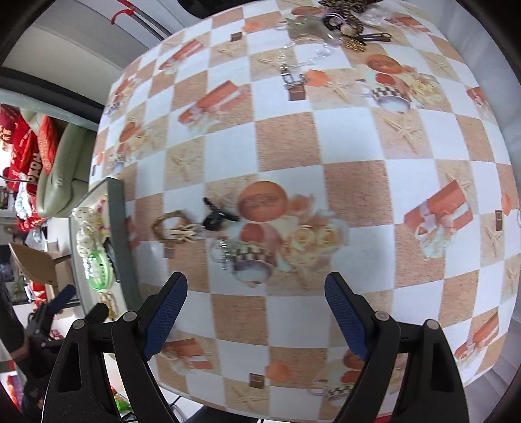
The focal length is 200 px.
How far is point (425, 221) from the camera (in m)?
0.15
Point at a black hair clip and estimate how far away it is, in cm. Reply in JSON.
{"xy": [214, 221], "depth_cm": 20.7}
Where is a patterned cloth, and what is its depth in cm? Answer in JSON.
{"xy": [380, 179], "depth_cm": 16.5}
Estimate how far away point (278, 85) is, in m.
0.20
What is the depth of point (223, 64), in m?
0.23
